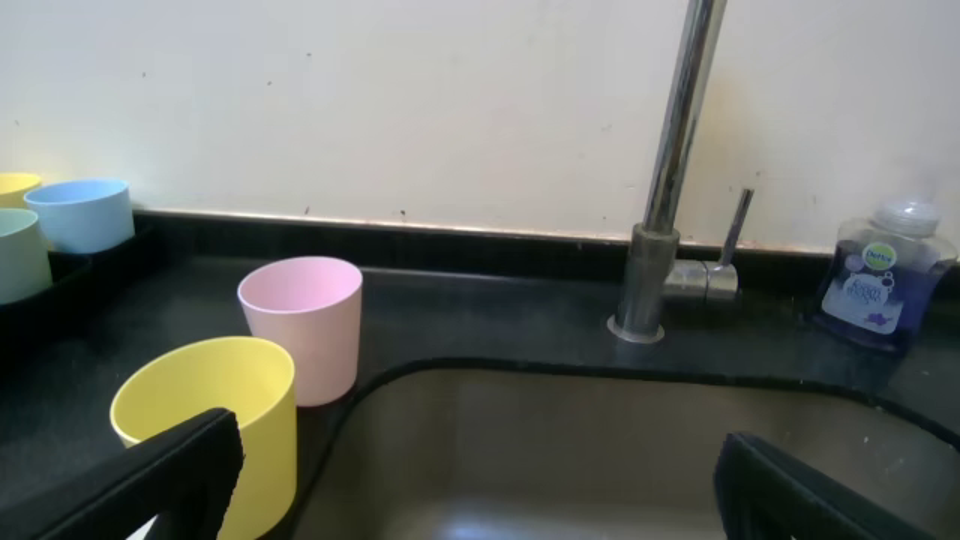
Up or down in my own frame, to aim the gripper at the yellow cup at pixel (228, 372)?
To aim directly at the yellow cup at pixel (228, 372), the end effector must shift, in its own frame, down.

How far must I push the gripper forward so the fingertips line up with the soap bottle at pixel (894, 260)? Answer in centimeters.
I'd say 28.7 cm.

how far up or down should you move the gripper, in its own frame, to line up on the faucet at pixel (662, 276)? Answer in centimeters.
In gripper coordinates, the vertical correction needed to align with the faucet at pixel (662, 276) is 11.2 cm down.

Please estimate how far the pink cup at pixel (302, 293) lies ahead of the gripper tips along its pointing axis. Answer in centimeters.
Roughly 22.1 cm.

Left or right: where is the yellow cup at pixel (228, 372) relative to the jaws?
I'm going with left.

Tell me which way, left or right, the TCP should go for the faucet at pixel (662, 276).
right

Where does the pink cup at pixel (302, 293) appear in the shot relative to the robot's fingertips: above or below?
The pink cup at pixel (302, 293) appears above the robot's fingertips in the shot.

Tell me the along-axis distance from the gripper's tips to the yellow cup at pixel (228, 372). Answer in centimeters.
Approx. 13.5 cm.

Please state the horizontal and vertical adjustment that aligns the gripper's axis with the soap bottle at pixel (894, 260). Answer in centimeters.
To line the gripper up with the soap bottle at pixel (894, 260) in its own frame, it should move 32.9 cm to the right and 9.9 cm down.

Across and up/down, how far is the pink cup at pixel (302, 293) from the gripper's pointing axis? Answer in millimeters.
To line the gripper up with the pink cup at pixel (302, 293) in its own frame, it should move 126 mm to the left and 96 mm down.

